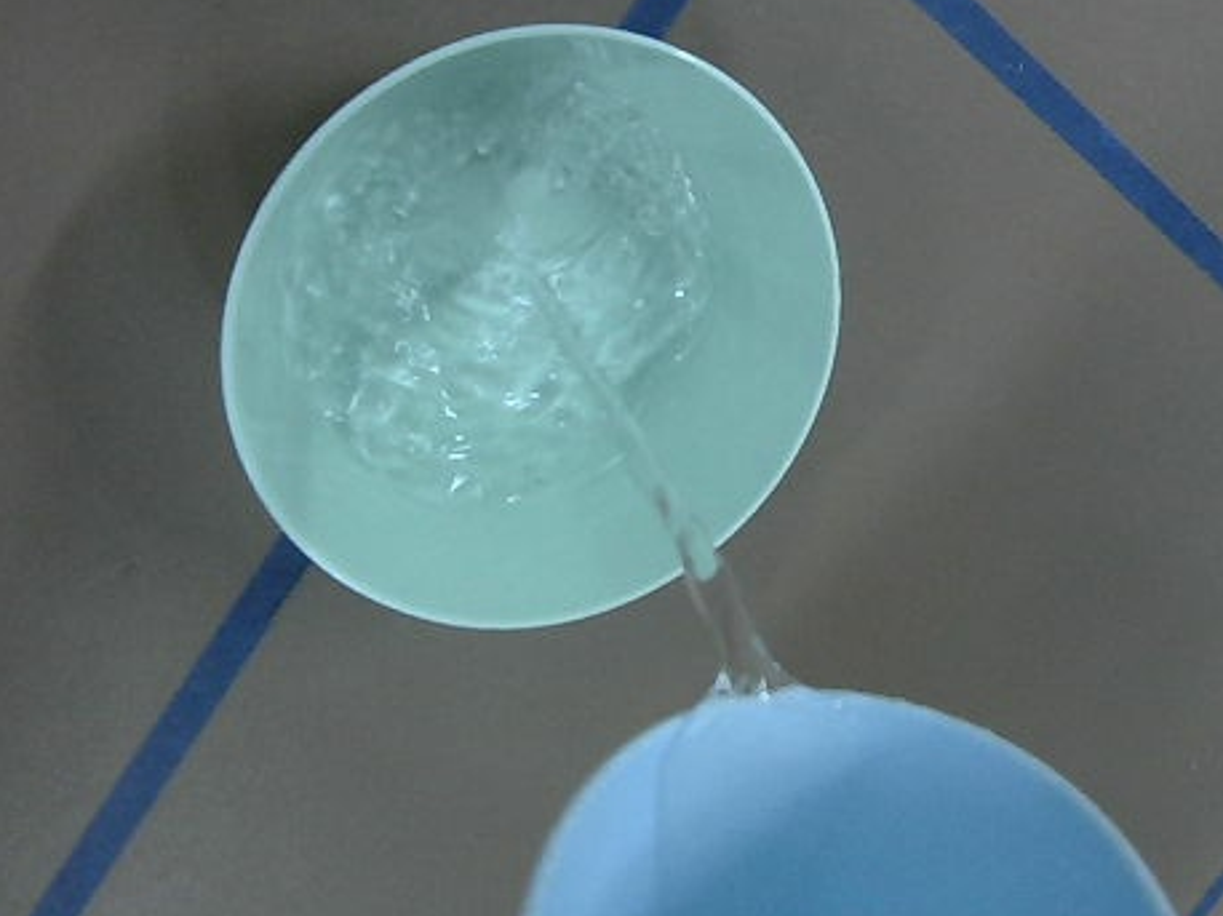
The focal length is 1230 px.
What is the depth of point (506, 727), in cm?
31.2
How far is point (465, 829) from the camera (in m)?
0.318
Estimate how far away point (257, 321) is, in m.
0.225
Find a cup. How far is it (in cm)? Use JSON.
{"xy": [580, 169], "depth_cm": 26.3}
